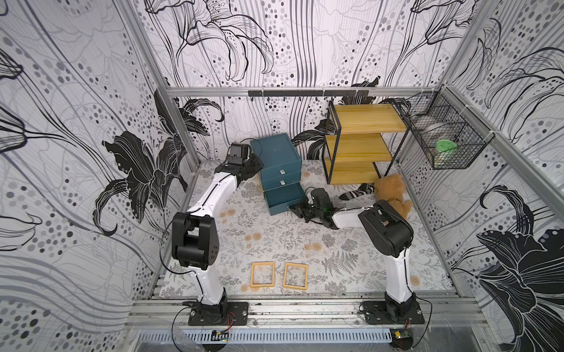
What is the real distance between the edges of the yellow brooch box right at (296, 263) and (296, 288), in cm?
9.1
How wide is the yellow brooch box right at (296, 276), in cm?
9.3
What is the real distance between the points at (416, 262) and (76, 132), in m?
1.197
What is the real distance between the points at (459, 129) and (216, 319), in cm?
109.0
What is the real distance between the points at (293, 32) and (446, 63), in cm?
63.3
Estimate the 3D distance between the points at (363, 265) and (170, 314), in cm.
74.5
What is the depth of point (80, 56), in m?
0.567
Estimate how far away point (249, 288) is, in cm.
81.0
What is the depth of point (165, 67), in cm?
86.8
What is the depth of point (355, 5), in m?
0.728
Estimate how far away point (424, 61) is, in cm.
86.9
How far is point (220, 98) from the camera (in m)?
0.981
